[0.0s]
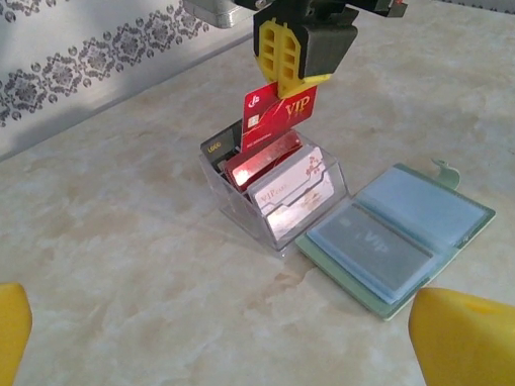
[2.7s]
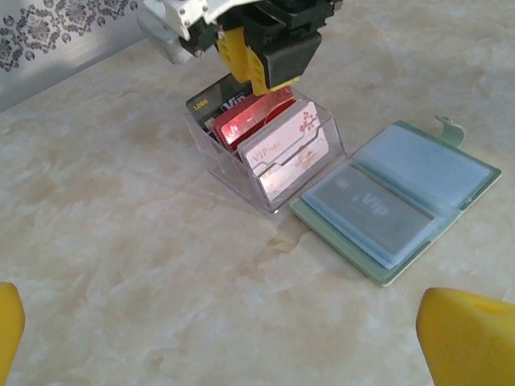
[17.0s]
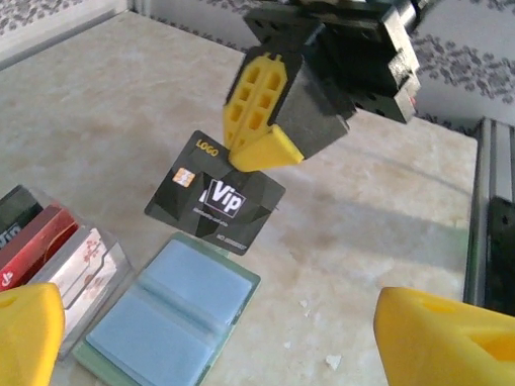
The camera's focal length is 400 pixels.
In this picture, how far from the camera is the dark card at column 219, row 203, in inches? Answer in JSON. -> {"result_in": 9.2}
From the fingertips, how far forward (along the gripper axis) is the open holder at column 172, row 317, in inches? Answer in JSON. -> {"result_in": 7.4}
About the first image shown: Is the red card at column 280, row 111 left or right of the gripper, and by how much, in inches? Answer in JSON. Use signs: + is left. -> {"left_in": -2.0}
